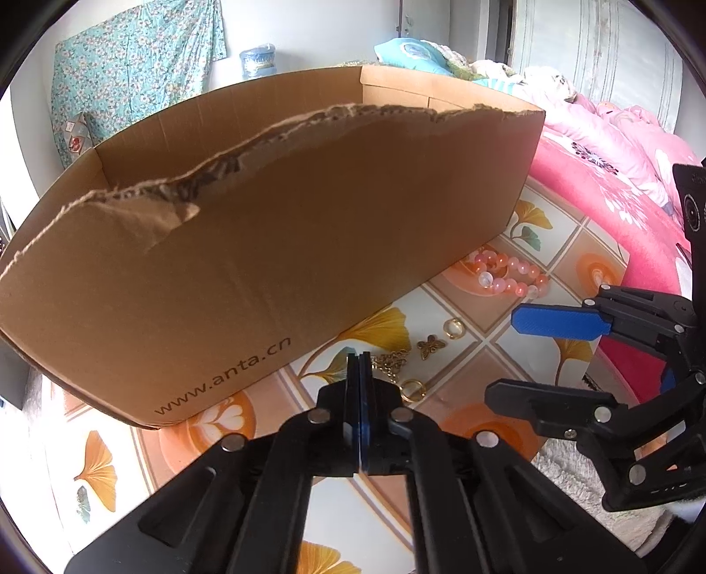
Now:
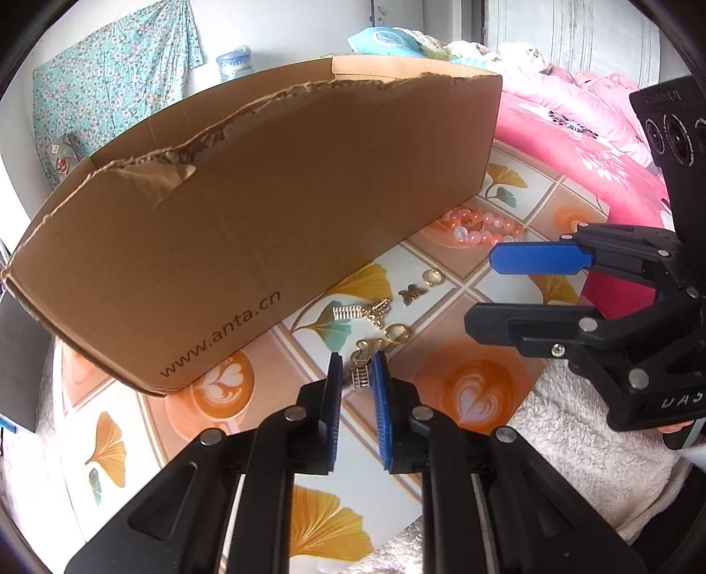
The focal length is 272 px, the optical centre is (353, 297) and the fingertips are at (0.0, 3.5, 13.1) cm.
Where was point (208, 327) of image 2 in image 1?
[209, 371]
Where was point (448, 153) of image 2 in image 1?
[485, 193]
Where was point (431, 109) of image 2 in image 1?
[478, 144]
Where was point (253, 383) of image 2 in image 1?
[255, 427]
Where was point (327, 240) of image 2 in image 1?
[350, 286]
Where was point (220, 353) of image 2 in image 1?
[221, 393]
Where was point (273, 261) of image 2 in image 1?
[289, 309]
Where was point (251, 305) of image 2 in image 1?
[258, 351]
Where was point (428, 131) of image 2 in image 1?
[472, 170]
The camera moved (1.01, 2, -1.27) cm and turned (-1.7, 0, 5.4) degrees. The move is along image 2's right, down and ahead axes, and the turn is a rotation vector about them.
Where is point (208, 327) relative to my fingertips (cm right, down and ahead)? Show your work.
In image 1: (209, 371)
Lens distortion: too large to triangulate
Depth: about 11.4 cm
Right of the camera: about -6.8 cm
Down from the camera: about 1.4 cm
From the fingertips = (right, down, depth) - fingertips = (-6.8, 1.4, 11.4) - (0.0, 3.5, 13.1) = (-6.8, -2.1, -1.7) cm
Between the fingers? no
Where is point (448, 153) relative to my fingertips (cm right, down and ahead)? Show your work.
In image 1: (485, 193)
Lens distortion: significant, but it mostly cancels in the depth
With the camera's turn undone = (485, 193) rotated by (1.7, 0, -5.4) degrees = (476, 171)
Disparity in x = 476 - 448 = 28 px
Pixels from centre = 476 - 353 = 123 px
Depth = (focal length * move right - pixels from centre * move ahead) / disparity = (272 * 1.01 - 123 * (-1.27)) / 28 = (274.72 - (-156.21)) / 28 = 430.93 / 28 = 15.4 cm
Right of the camera: about 6.3 cm
Down from the camera: about -9.6 cm
From the fingertips = (right, down, depth) - fingertips = (6.3, -9.6, 15.4) - (0.0, 3.5, 13.1) = (6.3, -13.1, 2.3) cm
Between the fingers? no
